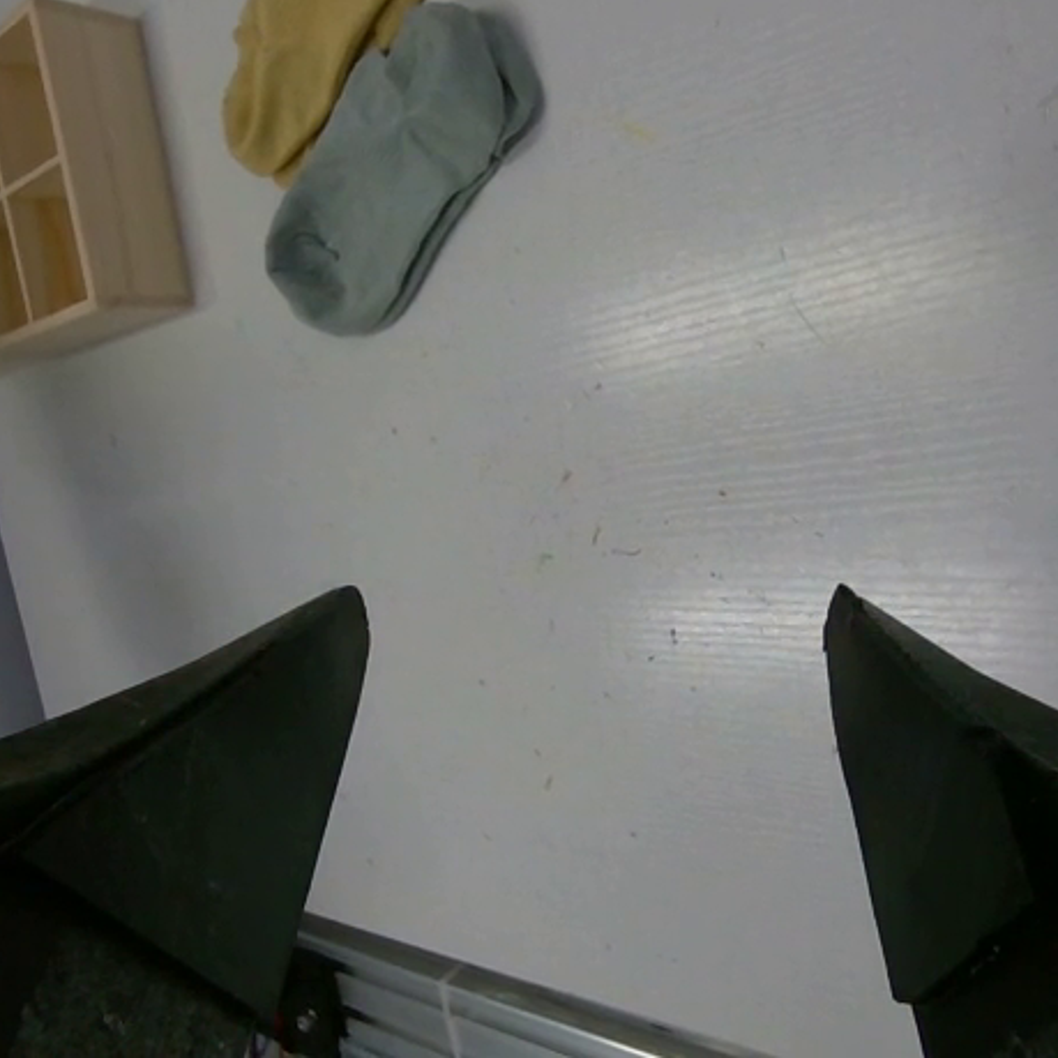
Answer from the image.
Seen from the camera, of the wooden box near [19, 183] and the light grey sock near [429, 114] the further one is the wooden box.
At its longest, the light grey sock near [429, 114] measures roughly 160 mm.
